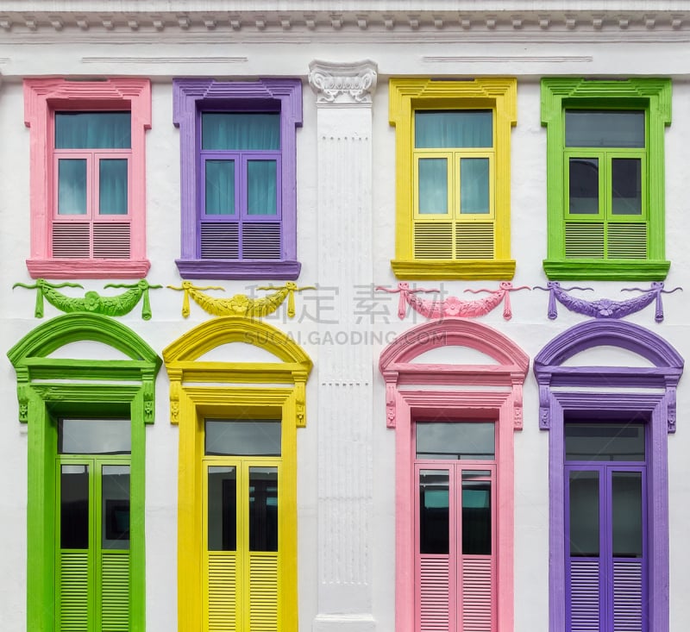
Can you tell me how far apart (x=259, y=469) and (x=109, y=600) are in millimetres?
2363

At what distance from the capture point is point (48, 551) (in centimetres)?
1056

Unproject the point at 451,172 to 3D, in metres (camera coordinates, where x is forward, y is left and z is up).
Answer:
(10.95, -1.31, 1.77)

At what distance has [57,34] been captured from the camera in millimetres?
10805

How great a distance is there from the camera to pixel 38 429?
10531 millimetres

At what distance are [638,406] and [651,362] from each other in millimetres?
547

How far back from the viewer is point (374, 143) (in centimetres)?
1080

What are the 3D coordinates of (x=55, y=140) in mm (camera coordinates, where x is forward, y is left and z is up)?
(11102, 3609, 2194)

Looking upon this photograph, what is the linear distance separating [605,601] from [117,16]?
29.7 ft

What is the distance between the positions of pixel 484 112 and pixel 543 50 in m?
1.00

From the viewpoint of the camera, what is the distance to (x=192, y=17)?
10.6 meters

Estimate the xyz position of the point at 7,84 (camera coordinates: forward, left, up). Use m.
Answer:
(10.92, 4.14, 2.84)

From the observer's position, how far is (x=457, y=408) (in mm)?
10570

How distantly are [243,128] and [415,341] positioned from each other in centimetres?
342

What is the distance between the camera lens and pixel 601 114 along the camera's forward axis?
434 inches

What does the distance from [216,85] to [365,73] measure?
5.98 feet

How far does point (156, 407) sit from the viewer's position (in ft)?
34.7

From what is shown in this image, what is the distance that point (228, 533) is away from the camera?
1077 cm
